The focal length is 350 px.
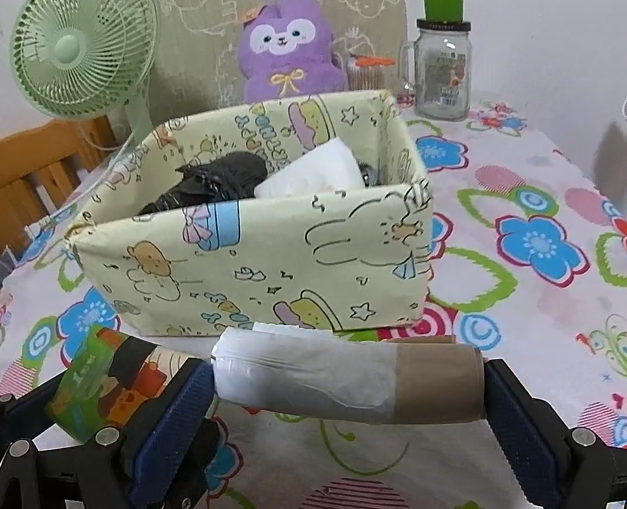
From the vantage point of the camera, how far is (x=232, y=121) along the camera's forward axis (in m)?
0.264

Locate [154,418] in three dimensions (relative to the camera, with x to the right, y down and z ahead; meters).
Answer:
(-0.042, 0.042, 0.077)

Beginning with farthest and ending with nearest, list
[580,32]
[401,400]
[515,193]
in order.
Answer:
[580,32] → [515,193] → [401,400]

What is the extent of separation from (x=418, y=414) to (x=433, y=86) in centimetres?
42.4

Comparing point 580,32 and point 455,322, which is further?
point 580,32

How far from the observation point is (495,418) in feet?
0.281

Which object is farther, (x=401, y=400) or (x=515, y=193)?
(x=515, y=193)

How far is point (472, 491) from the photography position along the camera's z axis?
0.123 m

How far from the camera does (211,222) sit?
0.147 meters

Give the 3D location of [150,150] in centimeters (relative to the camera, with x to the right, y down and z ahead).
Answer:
(-13.0, -8.3, 24.8)

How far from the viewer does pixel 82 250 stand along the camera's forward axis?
159 millimetres

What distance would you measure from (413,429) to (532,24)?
25.14 inches

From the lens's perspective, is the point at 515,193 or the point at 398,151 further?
the point at 515,193

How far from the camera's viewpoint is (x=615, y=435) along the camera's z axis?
116 millimetres

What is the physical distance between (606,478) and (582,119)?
742 millimetres

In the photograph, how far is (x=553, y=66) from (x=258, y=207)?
0.639 meters

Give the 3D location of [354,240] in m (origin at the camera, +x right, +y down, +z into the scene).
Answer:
(0.018, -0.006, 0.152)

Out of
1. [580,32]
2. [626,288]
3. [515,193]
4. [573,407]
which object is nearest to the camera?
[573,407]

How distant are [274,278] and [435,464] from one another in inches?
4.78

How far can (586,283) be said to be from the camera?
7.75 inches

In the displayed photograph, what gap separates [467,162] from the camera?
0.335 metres

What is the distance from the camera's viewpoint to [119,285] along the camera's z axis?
178 millimetres

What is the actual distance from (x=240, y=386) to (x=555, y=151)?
16.95 inches
